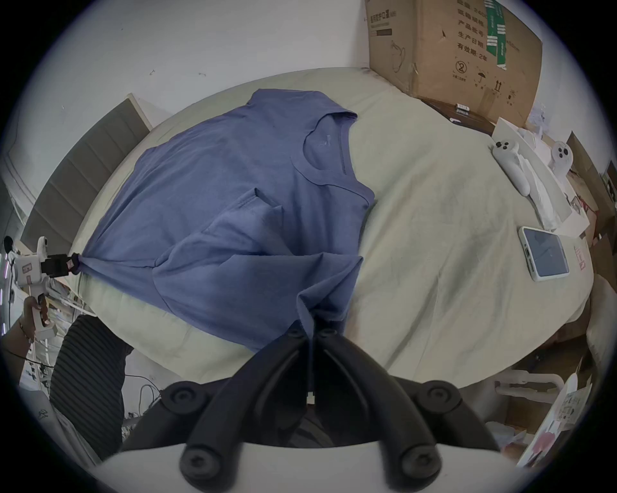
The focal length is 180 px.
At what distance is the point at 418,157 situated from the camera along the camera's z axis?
0.650 feet

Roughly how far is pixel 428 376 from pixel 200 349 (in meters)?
0.194

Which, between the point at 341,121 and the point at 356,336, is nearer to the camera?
the point at 356,336

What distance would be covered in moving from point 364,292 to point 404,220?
81mm

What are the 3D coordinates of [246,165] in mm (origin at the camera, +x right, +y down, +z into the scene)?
(-86, -115, 230)

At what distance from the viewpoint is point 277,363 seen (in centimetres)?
6.4

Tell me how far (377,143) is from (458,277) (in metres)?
0.201

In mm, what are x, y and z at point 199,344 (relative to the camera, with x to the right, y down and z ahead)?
(-102, 92, 135)

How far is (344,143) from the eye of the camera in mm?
227

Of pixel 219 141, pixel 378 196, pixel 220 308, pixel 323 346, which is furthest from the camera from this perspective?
pixel 219 141

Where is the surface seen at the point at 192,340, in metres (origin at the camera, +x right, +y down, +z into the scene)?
(-0.111, 0.090, 0.138)

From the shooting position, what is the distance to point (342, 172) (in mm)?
195

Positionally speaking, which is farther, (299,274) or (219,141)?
(219,141)

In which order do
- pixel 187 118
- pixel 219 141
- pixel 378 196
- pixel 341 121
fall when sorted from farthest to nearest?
1. pixel 187 118
2. pixel 219 141
3. pixel 341 121
4. pixel 378 196

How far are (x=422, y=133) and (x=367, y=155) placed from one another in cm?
13.8

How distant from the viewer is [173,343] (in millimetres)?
137

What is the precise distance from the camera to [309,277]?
124 millimetres

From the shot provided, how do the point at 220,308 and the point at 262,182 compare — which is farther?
the point at 262,182

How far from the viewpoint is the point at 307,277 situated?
4.89 inches

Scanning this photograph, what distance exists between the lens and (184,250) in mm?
158

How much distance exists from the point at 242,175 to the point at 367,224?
17.1 cm

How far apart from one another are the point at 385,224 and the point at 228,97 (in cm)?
80.9

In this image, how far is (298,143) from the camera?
0.235 meters
